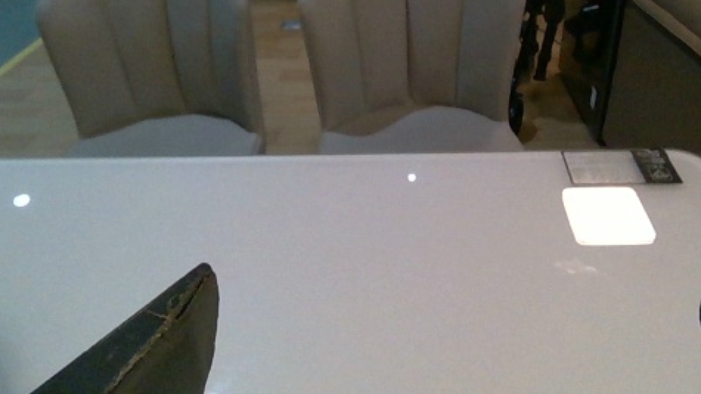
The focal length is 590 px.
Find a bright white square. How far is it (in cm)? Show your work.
Location: (605, 216)
Endpoints: (569, 217), (647, 215)
Size in the image = √((647 − 569)² + (217 − 215)²) = 78 px
True size ≈ 9.2 cm
Depth = focal length × true size ÷ size in the image = 590 × 9.2 ÷ 78 = 69.6 cm
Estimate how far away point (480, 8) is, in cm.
111.0
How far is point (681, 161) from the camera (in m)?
0.782
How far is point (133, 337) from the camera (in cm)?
7.9
